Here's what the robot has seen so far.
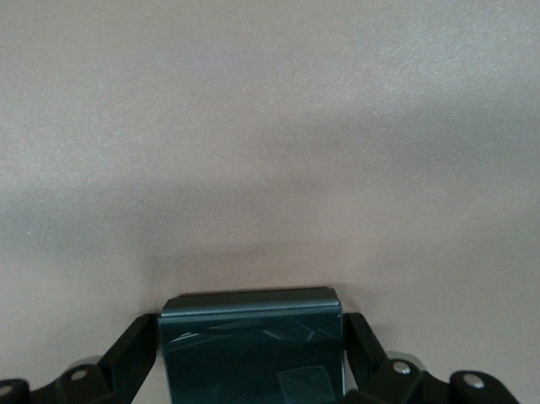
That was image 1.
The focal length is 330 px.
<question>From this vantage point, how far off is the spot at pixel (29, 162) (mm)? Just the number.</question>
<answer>129</answer>
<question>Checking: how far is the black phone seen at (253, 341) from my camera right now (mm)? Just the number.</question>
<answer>126</answer>
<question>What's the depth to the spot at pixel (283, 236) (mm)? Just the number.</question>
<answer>133</answer>
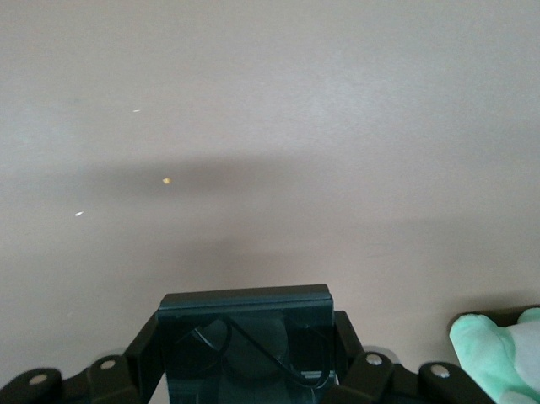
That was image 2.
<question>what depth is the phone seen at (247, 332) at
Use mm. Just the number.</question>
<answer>133</answer>
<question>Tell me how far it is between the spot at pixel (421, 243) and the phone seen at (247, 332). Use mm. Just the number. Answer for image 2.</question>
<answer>204</answer>
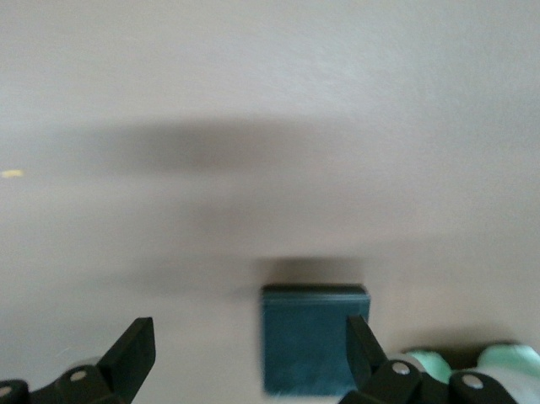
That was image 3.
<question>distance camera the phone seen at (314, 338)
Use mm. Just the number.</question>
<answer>223</answer>
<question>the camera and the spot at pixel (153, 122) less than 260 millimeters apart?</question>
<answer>Yes.</answer>
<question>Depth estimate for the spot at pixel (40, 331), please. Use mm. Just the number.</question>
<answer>238</answer>
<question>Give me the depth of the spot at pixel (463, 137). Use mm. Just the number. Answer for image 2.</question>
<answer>263</answer>
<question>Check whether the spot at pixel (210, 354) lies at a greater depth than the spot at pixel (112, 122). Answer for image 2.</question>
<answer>No.</answer>
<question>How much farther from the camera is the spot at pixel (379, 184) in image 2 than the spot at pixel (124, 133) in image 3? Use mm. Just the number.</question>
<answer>74</answer>
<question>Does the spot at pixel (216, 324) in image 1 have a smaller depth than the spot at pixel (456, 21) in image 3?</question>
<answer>Yes.</answer>
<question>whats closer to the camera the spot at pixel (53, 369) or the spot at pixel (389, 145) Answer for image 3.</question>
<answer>spot at pixel (389, 145)</answer>
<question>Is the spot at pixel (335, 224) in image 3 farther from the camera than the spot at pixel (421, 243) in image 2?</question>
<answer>No.</answer>
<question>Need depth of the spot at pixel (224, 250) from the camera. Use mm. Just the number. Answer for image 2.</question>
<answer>283</answer>
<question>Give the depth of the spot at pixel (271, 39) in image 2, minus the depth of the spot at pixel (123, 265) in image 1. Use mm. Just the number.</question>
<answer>112</answer>
